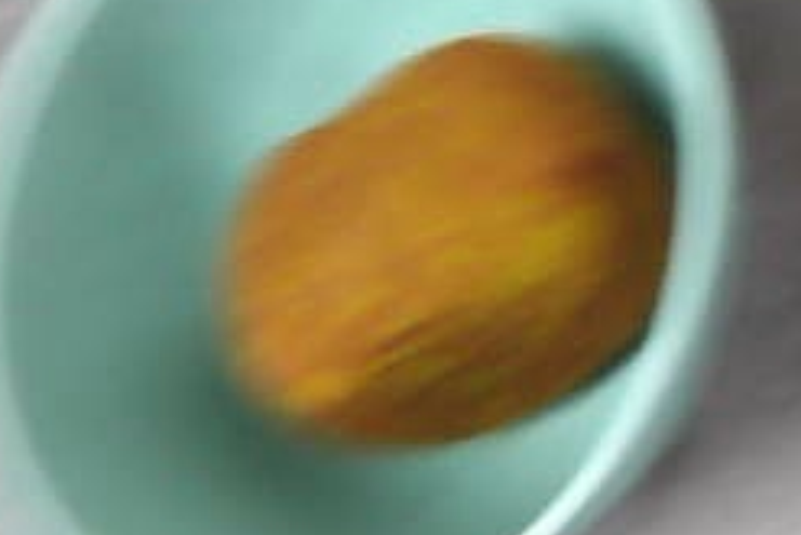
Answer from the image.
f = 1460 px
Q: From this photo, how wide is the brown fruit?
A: 2.8 inches
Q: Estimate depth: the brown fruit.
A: 8.1 inches
